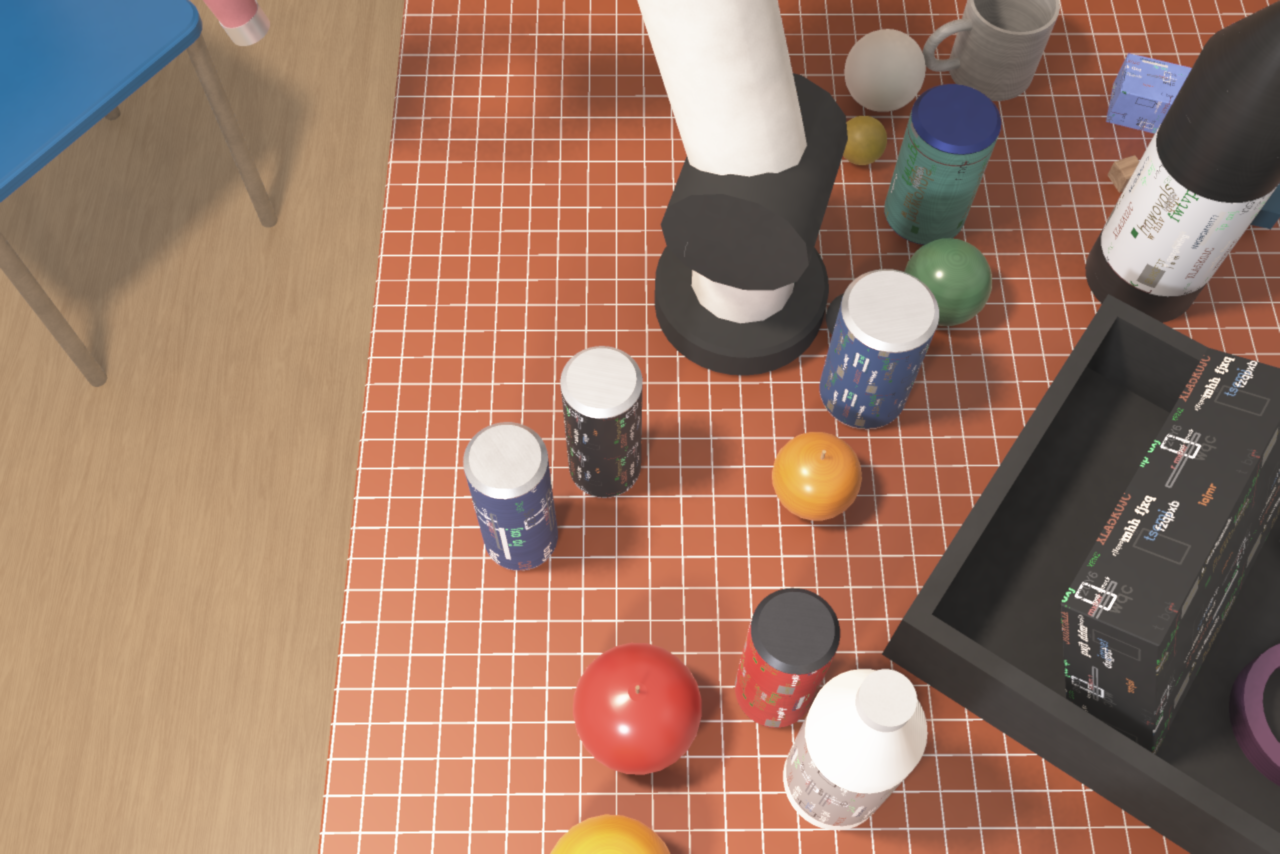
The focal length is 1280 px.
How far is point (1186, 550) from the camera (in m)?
0.74
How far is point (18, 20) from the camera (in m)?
1.74
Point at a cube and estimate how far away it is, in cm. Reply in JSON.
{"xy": [1123, 172], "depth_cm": 104.7}
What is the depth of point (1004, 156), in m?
1.08
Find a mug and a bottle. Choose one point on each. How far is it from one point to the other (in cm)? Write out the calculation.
Mug: at (994, 48), depth ≈ 105.4 cm
Bottle: at (854, 747), depth ≈ 69.0 cm
Difference in the image plane ≈ 51.5 cm
Depth difference = 105.4 − 69.0 = 36.4 cm
Total distance = √(difference in the image plane² + depth difference²) = √(51.5² + 36.4²) = 63.1 cm
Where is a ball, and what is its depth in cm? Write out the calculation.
Location: (953, 278)
Edges: (930, 242), (976, 314)
Span in pixels = √((976 − 930)² + (314 − 242)²) = 85 px
Actual span ≈ 6.4 cm
Depth = focal length × actual span / span in pixels = 1280 × 6.4 / 85 = 96.4 cm
